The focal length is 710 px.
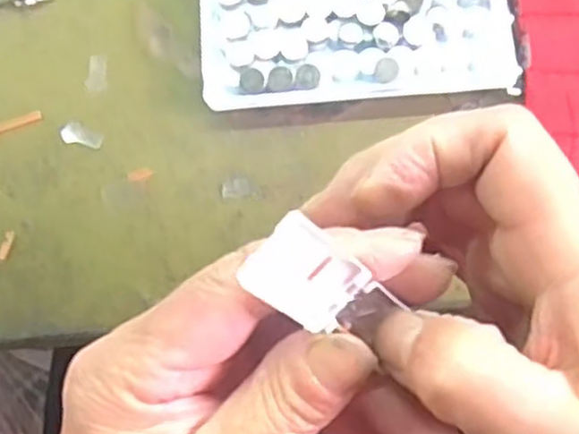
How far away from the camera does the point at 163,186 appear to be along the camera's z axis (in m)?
0.30

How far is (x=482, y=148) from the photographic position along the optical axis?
0.17 metres

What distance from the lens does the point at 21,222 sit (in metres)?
0.29

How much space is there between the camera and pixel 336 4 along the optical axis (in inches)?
11.93

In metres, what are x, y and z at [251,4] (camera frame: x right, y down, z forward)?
(-0.016, -0.090, 0.308)

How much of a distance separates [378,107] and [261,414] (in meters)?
0.17

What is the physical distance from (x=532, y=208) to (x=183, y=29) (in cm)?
20.7

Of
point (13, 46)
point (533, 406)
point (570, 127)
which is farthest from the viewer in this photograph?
point (13, 46)

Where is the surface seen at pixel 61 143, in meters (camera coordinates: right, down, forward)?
(-0.095, -0.031, 0.305)

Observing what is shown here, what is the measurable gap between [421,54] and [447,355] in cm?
17.7

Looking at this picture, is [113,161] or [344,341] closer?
[344,341]

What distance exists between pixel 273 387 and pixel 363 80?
168mm

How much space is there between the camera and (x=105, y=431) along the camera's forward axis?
0.546 feet

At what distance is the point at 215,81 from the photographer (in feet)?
0.98

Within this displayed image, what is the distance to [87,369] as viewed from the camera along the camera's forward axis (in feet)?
0.56

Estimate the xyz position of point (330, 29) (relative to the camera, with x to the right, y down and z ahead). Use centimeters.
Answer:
(1.8, -7.9, 30.1)

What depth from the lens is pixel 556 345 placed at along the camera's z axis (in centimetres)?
15.8

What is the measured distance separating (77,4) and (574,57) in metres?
0.22

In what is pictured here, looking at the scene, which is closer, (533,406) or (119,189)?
(533,406)

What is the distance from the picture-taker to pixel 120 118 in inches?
12.13

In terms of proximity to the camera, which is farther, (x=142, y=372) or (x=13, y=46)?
(x=13, y=46)

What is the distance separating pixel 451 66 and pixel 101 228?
0.16 metres

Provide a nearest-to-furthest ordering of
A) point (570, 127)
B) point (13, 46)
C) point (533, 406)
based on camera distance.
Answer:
point (533, 406) → point (570, 127) → point (13, 46)
